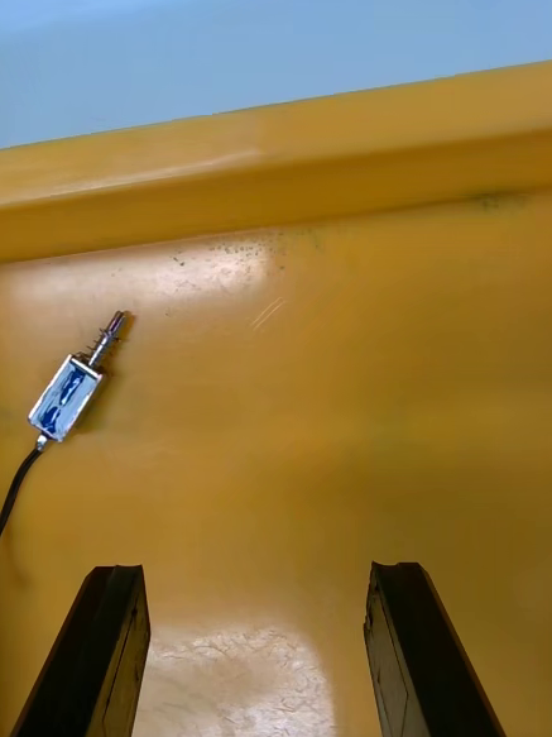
How far away from the viewer does the point at (409, 257) sit? Report lengths in millimetres. Just the number.
183
How far does the camera sit from the point at (58, 548)? Report lengths in millimetres. Just the number.
208
distance camera the point at (5, 272)
Report lengths in millimetres. Just the number.
193
What distance separates the point at (47, 383) from the camera? Report lengths in millimetres. Just the number.
198
Work out how far the point at (283, 436) is from the camera's viewpoint. Report lengths in millimetres. Just the number.
195
Could you check if the point at (181, 171) is closer to the camera than 49 mm? Write 1 for yes and 0 for no.
0
How far off is the point at (47, 383) from the point at (152, 401)? Report lengths in millimetres. Just the number.
44
